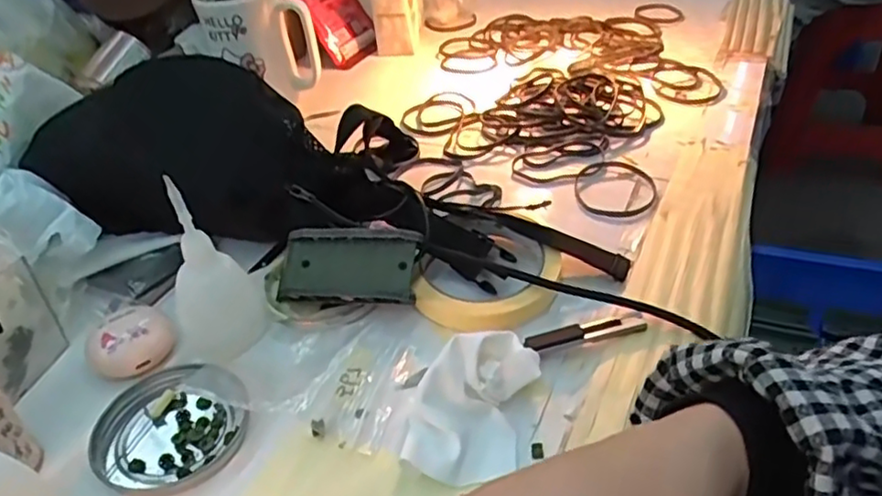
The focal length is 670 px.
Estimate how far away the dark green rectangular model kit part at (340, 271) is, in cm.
40.9
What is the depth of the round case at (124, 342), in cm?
39.2
